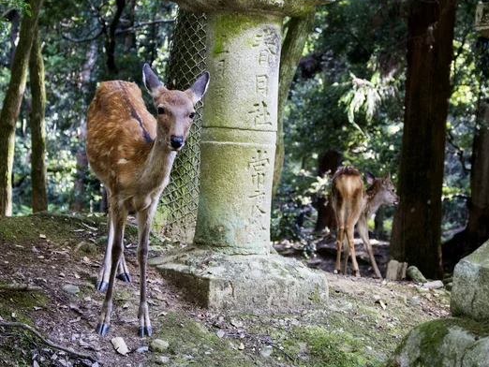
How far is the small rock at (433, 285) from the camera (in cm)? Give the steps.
Endpoints: (422, 285), (443, 284)
Physical span ≈ 24.6 cm
Apparent span = √((443 - 422)² + (285 - 284)²) = 21 px
Focal length ≈ 770 px
Distance = focal length · physical span / apparent span = 770 · 24.6 / 21 = 902.0 cm
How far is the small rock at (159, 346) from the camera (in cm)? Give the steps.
Endpoints: (149, 345), (169, 345)
Physical span ≈ 13.2 cm
Apparent span = 169 - 149 = 20 px
Distance = focal length · physical span / apparent span = 770 · 13.2 / 20 = 508.2 cm
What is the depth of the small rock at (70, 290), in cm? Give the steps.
Endpoints: (62, 287), (79, 291)
Physical span ≈ 13.6 cm
Apparent span = √((79 - 62)² + (291 - 287)²) = 17 px
Distance = focal length · physical span / apparent span = 770 · 13.6 / 17 = 616.0 cm
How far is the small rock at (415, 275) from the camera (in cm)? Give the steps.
Endpoints: (408, 266), (425, 282)
Physical span ≈ 28.7 cm
Apparent span = √((425 - 408)² + (282 - 266)²) = 23 px
Distance = focal length · physical span / apparent span = 770 · 28.7 / 23 = 960.8 cm
